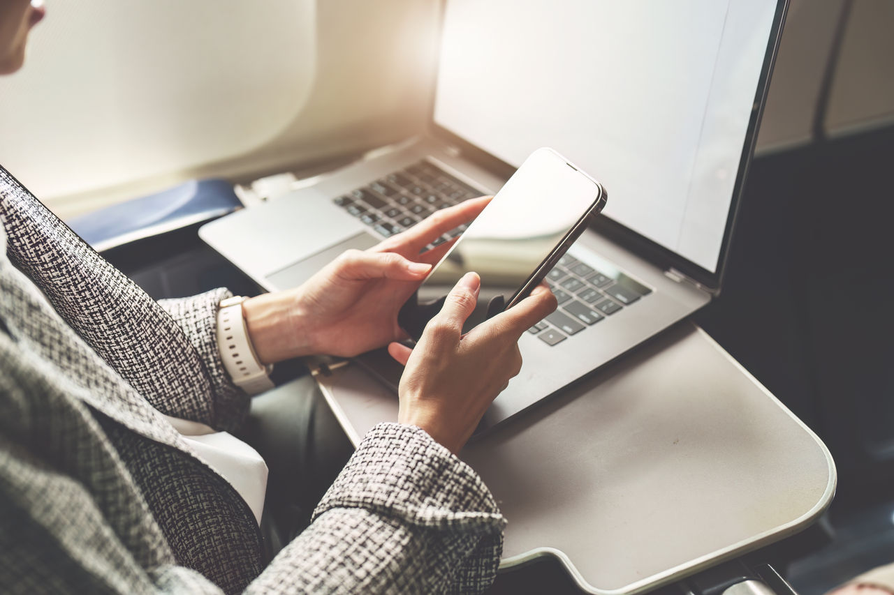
**Please determine how far apart the smartphone at 511,240 and the jacket sleeve at 208,351 are. (Unit: centimeters)**
21.6

**How long is the smartphone at 511,240? (Unit: centimeters)**
14.8

**distance camera the laptop keyboard at 443,193
(Unit: centimeters)**
73.6

